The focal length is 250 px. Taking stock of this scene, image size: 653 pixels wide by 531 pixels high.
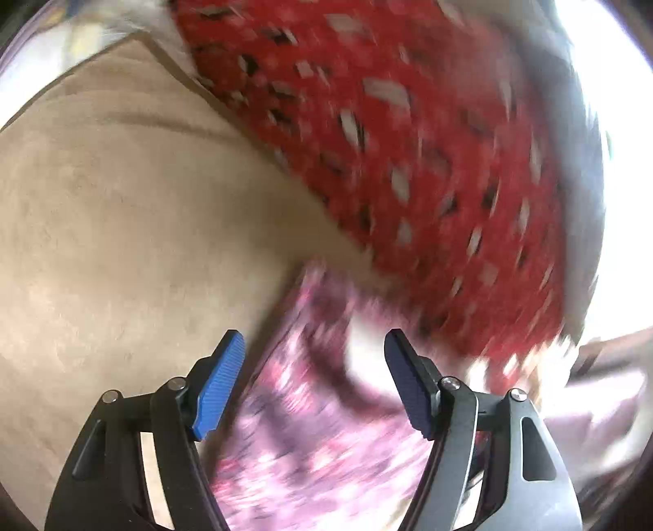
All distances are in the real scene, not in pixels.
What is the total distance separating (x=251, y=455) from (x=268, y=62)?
1.195 ft

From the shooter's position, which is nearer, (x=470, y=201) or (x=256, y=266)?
(x=256, y=266)

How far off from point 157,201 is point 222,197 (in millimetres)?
57

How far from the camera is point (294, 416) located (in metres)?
0.190

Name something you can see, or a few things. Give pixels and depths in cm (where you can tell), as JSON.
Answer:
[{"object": "red cloth", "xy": [429, 143], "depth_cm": 23.4}, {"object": "pink floral garment", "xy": [310, 449], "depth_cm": 19.1}, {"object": "grey band", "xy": [580, 143]}, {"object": "beige blanket", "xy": [123, 225], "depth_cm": 13.9}]

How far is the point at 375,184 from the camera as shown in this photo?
30.1 centimetres

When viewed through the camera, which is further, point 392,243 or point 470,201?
point 392,243

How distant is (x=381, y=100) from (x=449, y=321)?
47.6cm

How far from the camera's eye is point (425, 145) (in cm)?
23.7

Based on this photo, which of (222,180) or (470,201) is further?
(470,201)

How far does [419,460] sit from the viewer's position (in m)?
0.319

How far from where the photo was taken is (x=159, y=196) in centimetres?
16.1

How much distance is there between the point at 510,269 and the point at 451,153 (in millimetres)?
243

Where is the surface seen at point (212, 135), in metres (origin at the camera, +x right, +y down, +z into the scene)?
(-0.097, -0.125, 0.201)

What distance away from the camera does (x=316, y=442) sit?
198 mm

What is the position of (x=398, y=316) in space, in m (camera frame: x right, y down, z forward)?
(0.121, 0.070, 0.347)

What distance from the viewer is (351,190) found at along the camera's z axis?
1.049 feet

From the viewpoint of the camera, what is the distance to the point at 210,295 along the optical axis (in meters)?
0.176
